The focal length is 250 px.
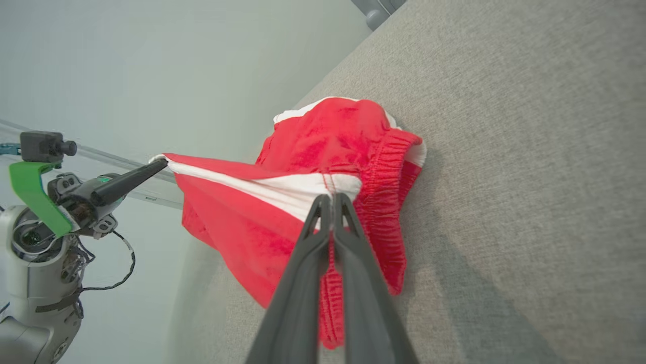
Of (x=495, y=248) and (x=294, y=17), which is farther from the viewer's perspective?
(x=294, y=17)

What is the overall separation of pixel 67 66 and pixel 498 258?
0.906 m

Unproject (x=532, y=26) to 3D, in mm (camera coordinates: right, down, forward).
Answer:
(122, -91, 137)

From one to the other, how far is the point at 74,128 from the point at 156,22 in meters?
0.547

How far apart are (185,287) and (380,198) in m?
0.468

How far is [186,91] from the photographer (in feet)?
2.191

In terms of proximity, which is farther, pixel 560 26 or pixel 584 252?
pixel 560 26

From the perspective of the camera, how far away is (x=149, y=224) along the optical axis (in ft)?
2.997

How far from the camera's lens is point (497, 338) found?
0.342 ft

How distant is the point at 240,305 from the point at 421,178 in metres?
0.240

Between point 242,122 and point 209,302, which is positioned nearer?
point 209,302

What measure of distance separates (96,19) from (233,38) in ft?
0.929

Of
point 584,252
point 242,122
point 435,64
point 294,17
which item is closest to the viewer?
point 584,252

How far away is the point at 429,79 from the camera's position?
179mm

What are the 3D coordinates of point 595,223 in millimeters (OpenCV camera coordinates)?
(108, 16, 92)

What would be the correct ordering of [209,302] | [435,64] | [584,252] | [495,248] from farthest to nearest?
1. [209,302]
2. [435,64]
3. [495,248]
4. [584,252]

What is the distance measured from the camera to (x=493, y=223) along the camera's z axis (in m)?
0.119

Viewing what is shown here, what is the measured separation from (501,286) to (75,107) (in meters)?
1.029

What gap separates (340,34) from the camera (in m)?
0.557

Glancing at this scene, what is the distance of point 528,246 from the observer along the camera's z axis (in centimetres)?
10.6

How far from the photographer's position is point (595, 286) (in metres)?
0.087

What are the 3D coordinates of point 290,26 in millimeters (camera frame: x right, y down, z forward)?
(-68, -341, 536)

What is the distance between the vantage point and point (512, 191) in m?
0.117
